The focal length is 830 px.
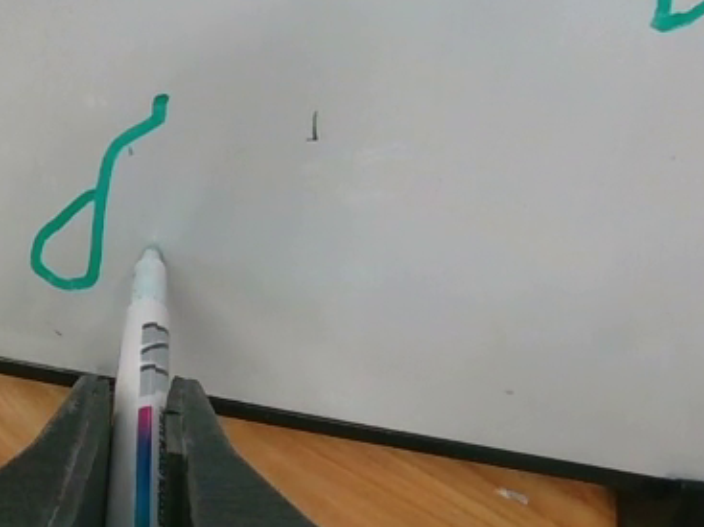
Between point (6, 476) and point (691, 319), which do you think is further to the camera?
point (691, 319)

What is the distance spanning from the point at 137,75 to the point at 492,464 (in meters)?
0.14

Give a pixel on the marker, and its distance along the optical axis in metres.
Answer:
(148, 317), 0.167 metres

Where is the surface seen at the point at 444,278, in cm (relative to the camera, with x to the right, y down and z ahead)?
(2.1, 0.4, 21.1)

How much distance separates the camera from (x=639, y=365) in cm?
22.5

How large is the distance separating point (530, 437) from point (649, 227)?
6.5cm

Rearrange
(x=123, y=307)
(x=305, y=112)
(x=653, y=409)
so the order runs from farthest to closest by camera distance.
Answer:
1. (x=653, y=409)
2. (x=123, y=307)
3. (x=305, y=112)

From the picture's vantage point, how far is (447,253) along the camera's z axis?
8.17 inches

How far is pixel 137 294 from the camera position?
0.18 metres

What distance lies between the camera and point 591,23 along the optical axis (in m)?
0.18

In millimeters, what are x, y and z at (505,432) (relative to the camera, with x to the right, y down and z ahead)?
(40, 45, 233)

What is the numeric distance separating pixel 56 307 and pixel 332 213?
7.7 cm

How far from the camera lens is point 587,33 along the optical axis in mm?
185

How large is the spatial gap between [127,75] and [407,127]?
6.4 centimetres

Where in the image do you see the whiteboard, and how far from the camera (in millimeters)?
(522, 221), 204 millimeters

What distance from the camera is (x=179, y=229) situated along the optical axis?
20.1cm

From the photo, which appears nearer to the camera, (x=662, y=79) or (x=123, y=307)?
(x=662, y=79)

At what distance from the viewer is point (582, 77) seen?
0.19 metres

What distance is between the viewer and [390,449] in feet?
0.84
